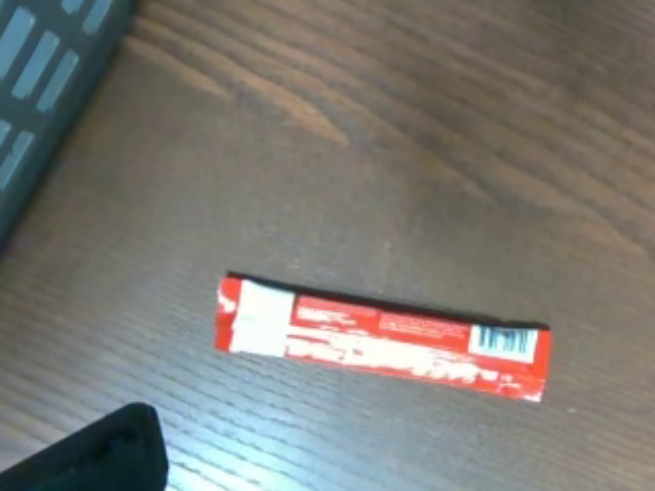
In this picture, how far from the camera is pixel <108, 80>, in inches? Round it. 13 inches.
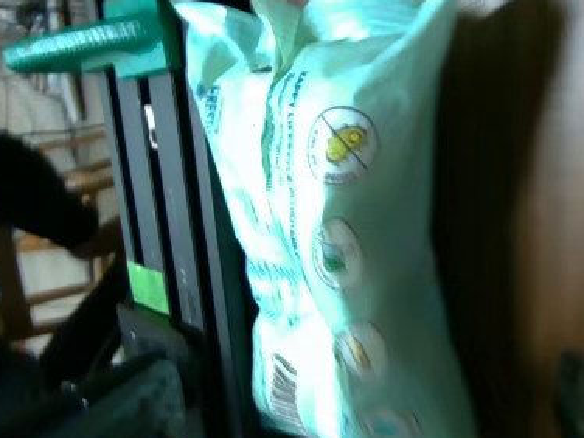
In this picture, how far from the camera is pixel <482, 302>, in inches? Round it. 4 inches.
